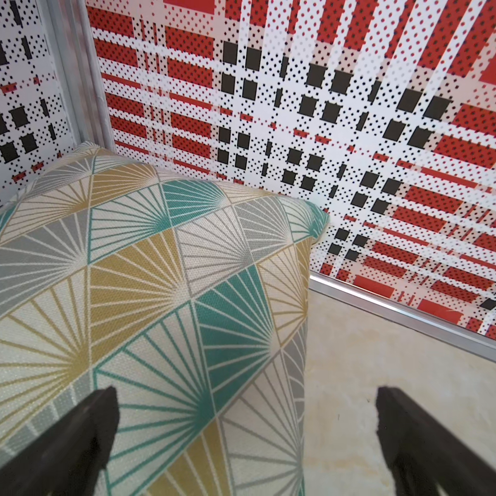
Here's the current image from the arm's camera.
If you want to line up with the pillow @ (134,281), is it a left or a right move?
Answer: Left.
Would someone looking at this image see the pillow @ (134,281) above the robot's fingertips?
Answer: Yes.
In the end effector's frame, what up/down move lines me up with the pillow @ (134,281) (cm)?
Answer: 3.0 cm down.
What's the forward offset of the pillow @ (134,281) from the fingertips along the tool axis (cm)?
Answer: Approx. 11.3 cm.
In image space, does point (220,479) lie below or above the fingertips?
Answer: Below.
